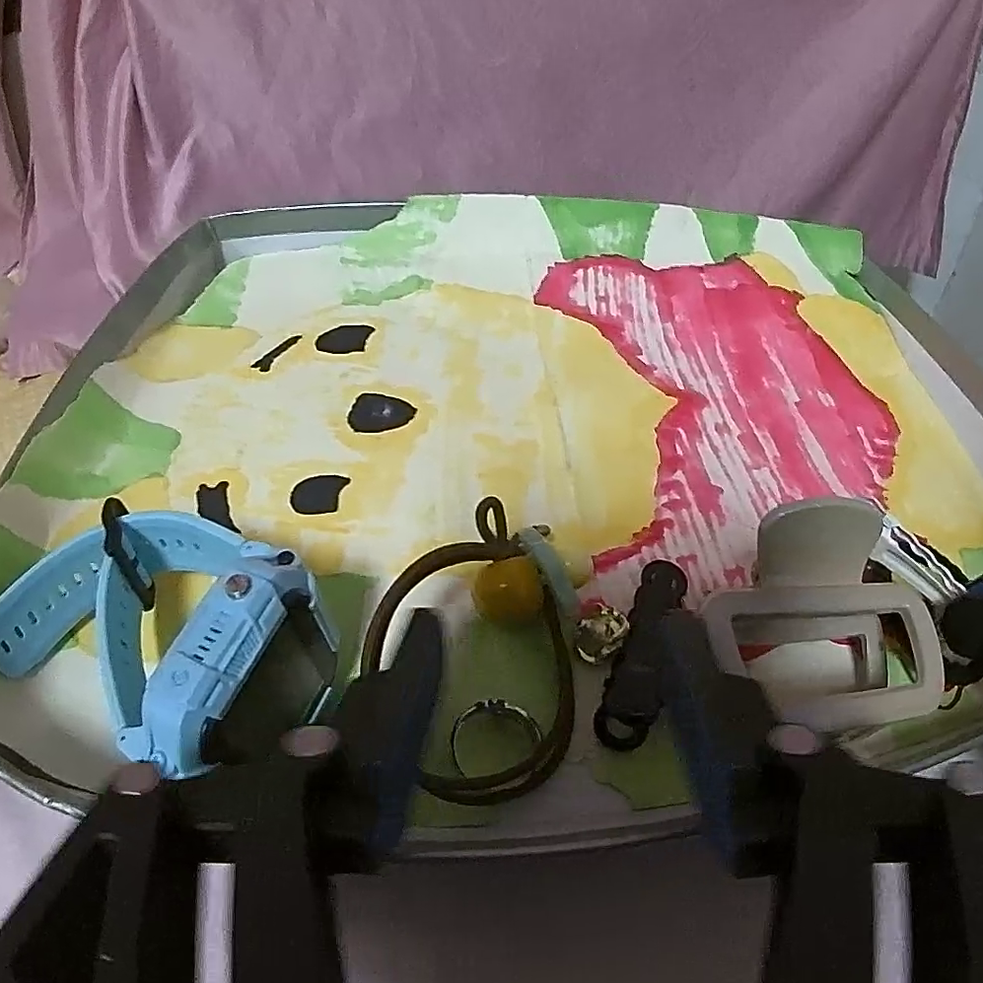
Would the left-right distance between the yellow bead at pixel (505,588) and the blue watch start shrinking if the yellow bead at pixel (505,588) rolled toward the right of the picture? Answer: No
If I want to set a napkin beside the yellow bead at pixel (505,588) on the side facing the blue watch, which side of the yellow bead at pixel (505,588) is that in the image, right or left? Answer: Left
